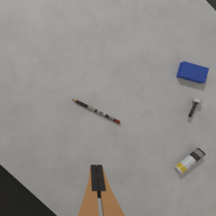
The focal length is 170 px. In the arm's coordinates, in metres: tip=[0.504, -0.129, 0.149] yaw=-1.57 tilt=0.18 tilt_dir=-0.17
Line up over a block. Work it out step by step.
Block: at (192, 72)
Where the gripper would land: (88, 130)
Gap right in the image ~ 0.230 m
Gap up in the image ~ 0.131 m
Image right, in the arm's axes = (cos(yaw), sin(yaw)) = (cos(-1.57), sin(-1.57)) = (0.001, -1.000)
Image up, in the arm's axes = (-sin(yaw), cos(yaw)) = (1.000, 0.001)
Move = gap right * image right + gap up * image up = 0.230 * (0.001, -1.000) + 0.131 * (1.000, 0.001) = (0.131, -0.230) m
New position = tip + move = (0.504, -0.129) + (0.131, -0.230) = (0.635, -0.359) m
Length of the move = sqrt(0.131**2 + (-0.230)**2) = 0.265 m
Lined up already (within 0.02 m)? 0.265 >= 0.02, so no
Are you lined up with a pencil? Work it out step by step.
Pencil: at (96, 111)
Where the gripper would land: (88, 130)
Gap right in the image ~ 0.020 m
Gap up in the image ~ 0.043 m
Image right, in the arm's axes = (cos(yaw), sin(yaw)) = (cos(-1.57), sin(-1.57)) = (0.001, -1.000)
Image up, in the arm's axes = (-sin(yaw), cos(yaw)) = (1.000, 0.001)
Move = gap right * image right + gap up * image up = 0.020 * (0.001, -1.000) + 0.043 * (1.000, 0.001) = (0.043, -0.020) m
New position = tip + move = (0.504, -0.129) + (0.043, -0.020) = (0.547, -0.149) m
Length of the move = sqrt(0.043**2 + (-0.020)**2) = 0.047 m
Lined up (within 0.02 m)? 0.047 >= 0.02, so no
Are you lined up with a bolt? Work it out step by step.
Bolt: at (194, 106)
Where the gripper would land: (88, 130)
Gap right in the image ~ 0.241 m
Gap up in the image ~ 0.056 m
Image right, in the arm's axes = (cos(yaw), sin(yaw)) = (cos(-1.57), sin(-1.57)) = (0.001, -1.000)
Image up, in the arm's axes = (-sin(yaw), cos(yaw)) = (1.000, 0.001)
Move = gap right * image right + gap up * image up = 0.241 * (0.001, -1.000) + 0.056 * (1.000, 0.001) = (0.056, -0.241) m
New position = tip + move = (0.504, -0.129) + (0.056, -0.241) = (0.560, -0.370) m
Length of the move = sqrt(0.056**2 + (-0.241)**2) = 0.247 m
Lined up (within 0.02 m)? 0.247 >= 0.02, so no
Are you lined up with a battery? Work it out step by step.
Battery: at (190, 160)
Where the gripper would land: (88, 130)
Gap right in the image ~ 0.231 m
Gap up in the image ~ -0.067 m
Image right, in the arm's axes = (cos(yaw), sin(yaw)) = (cos(-1.57), sin(-1.57)) = (0.001, -1.000)
Image up, in the arm's axes = (-sin(yaw), cos(yaw)) = (1.000, 0.001)
Move = gap right * image right + gap up * image up = 0.231 * (0.001, -1.000) + (-0.067) * (1.000, 0.001) = (-0.067, -0.231) m
New position = tip + move = (0.504, -0.129) + (-0.067, -0.231) = (0.437, -0.360) m
Length of the move = sqrt((-0.067)**2 + (-0.231)**2) = 0.241 m
Lined up (within 0.02 m)? 0.241 >= 0.02, so no
